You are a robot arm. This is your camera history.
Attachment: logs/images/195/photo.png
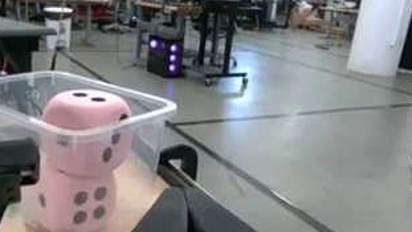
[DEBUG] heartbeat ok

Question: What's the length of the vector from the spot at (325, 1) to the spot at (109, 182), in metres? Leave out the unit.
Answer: 6.71

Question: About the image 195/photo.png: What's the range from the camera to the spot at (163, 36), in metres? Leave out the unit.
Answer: 4.99

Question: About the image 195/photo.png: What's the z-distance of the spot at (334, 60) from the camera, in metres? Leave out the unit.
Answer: 7.06

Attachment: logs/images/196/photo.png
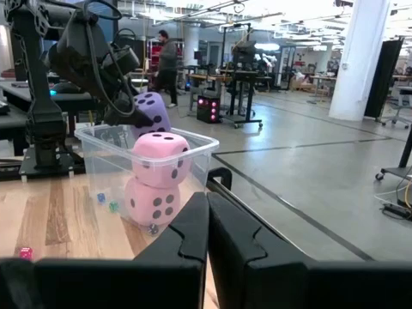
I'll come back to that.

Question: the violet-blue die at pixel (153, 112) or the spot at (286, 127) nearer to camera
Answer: violet-blue die at pixel (153, 112)

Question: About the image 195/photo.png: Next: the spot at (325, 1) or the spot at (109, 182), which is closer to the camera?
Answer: spot at (109, 182)

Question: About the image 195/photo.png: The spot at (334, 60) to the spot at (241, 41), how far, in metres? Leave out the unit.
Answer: 1.46

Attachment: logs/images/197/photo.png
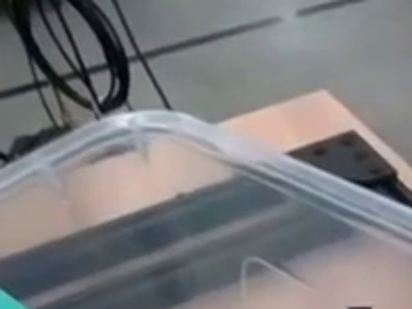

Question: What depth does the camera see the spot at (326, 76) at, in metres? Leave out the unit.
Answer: 2.42

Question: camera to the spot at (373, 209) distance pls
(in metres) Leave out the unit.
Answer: 0.21

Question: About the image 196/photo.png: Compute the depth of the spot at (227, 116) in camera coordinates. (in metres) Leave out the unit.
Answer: 5.19

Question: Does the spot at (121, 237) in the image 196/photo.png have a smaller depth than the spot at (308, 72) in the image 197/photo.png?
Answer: yep

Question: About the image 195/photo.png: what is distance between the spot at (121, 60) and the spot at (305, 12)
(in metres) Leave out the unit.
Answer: 2.91

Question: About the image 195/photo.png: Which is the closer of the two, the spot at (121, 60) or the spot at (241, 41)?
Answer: spot at (121, 60)

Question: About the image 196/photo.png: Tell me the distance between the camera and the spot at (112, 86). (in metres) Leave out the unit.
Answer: 0.49

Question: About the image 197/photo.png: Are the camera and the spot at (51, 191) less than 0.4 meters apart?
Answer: yep

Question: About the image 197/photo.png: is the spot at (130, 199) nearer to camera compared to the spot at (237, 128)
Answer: yep

